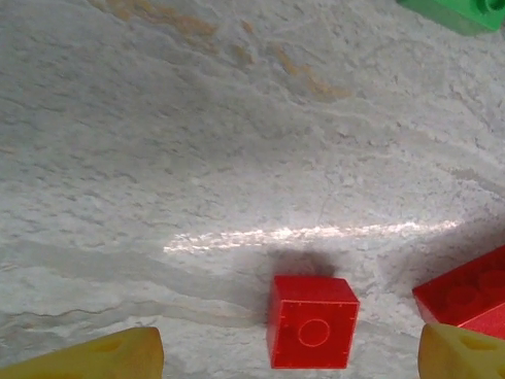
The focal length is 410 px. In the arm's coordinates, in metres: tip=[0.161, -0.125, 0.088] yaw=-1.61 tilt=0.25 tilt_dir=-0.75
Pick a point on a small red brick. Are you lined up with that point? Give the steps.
Small red brick: pixel (311, 321)
Spot straight below the gripper: (257, 234)
Gap right in the image ≈ 0.018 m
Gap up in the image ≈ -0.029 m
Image right, in the arm's axes = (cos(yaw), sin(yaw)) = (cos(-1.61), sin(-1.61)) = (-0.039, -0.999)
Image up, in the arm's axes = (-sin(yaw), cos(yaw)) = (0.999, -0.039)
Move = gap right * image right + gap up * image up = 0.018 * (-0.039, -0.999) + (-0.029) * (0.999, -0.039) = (-0.030, -0.017) m
New position = tip + move = (0.161, -0.125) + (-0.030, -0.017) = (0.131, -0.142) m
Distance to move = sqrt((-0.030)^2 + (-0.017)^2) = 0.034 m
Lined up (within 0.02 m)? 0.034 >= 0.02, so no
